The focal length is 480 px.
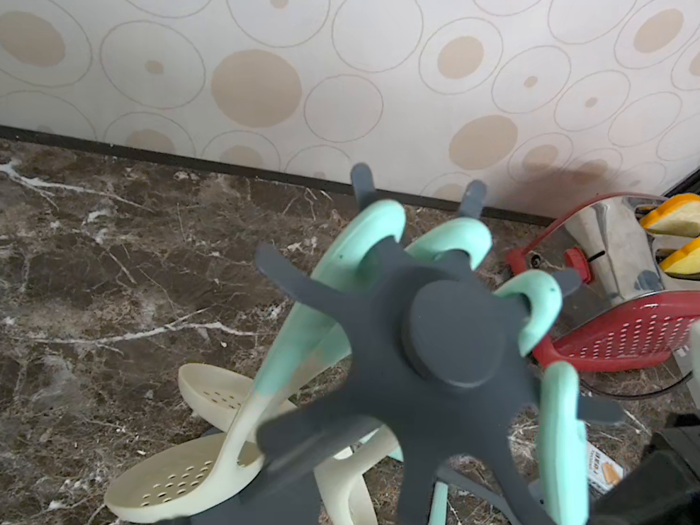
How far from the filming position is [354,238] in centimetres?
13.8

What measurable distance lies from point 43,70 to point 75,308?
24.2 centimetres

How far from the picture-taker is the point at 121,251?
0.531 m

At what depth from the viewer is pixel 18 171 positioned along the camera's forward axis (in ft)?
1.756

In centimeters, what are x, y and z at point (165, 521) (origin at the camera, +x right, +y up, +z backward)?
(-3.4, -4.5, -9.1)

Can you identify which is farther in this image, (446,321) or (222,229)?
(222,229)

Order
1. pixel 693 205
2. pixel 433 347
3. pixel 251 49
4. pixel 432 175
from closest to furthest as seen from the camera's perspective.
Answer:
pixel 433 347
pixel 251 49
pixel 693 205
pixel 432 175

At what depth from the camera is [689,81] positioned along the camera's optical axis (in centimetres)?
63.7

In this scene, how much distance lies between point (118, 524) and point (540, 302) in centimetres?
41.8

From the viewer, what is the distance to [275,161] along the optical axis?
2.226ft

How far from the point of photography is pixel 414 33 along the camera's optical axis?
54.5 centimetres

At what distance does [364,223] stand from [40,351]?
1.437 ft

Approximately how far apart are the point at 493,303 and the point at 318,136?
0.556 metres

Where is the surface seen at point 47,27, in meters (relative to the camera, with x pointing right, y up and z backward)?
(-0.294, 0.216, -0.496)

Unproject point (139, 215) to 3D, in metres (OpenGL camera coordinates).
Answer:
(-0.234, 0.049, -0.559)

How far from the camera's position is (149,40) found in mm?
521

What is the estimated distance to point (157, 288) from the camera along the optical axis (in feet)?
1.721

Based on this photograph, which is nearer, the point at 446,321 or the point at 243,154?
the point at 446,321

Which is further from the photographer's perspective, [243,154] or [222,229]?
[243,154]

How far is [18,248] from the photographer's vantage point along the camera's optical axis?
19.52 inches

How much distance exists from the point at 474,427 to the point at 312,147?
58.4 centimetres

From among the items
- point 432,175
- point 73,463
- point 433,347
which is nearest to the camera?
point 433,347

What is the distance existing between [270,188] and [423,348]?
1.789 ft
